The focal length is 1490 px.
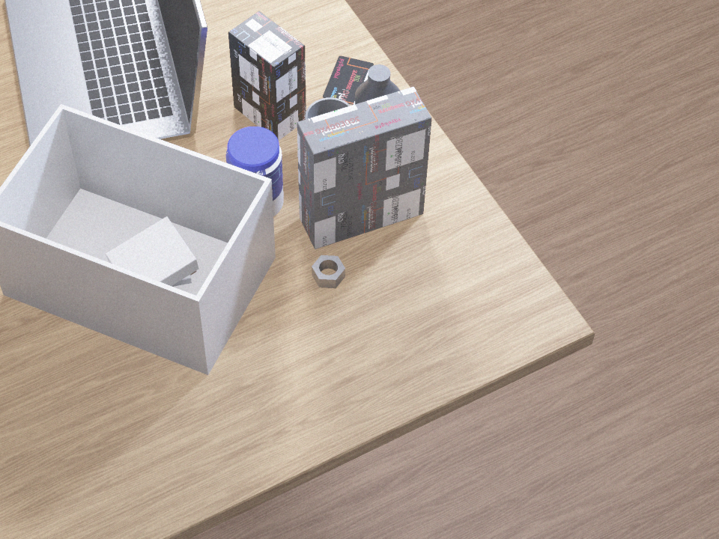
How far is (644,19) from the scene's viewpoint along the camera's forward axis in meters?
3.535

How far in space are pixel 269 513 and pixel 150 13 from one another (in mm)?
1021

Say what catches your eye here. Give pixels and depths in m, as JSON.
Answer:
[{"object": "box", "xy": [268, 75], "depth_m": 2.004}]

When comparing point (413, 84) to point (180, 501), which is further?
point (413, 84)

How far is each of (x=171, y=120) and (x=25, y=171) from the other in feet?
0.974

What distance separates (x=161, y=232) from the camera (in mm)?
1876

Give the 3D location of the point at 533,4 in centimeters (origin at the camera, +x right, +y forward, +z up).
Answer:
(41.6, 355.6, 63.3)

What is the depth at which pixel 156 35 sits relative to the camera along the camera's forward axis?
220.4 centimetres

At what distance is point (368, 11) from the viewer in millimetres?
3533

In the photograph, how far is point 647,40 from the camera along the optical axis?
3.497 metres

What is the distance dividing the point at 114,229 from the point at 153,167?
12.9 cm

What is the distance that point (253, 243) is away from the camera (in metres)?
1.876

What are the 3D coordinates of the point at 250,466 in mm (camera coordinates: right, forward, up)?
(-133, 1816, -241)

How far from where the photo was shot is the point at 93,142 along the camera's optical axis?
1.946 m

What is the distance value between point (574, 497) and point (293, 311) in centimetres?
107.2

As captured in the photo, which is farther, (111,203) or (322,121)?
(111,203)

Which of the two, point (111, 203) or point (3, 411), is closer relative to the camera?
point (3, 411)

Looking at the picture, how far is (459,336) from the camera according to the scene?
6.325 ft
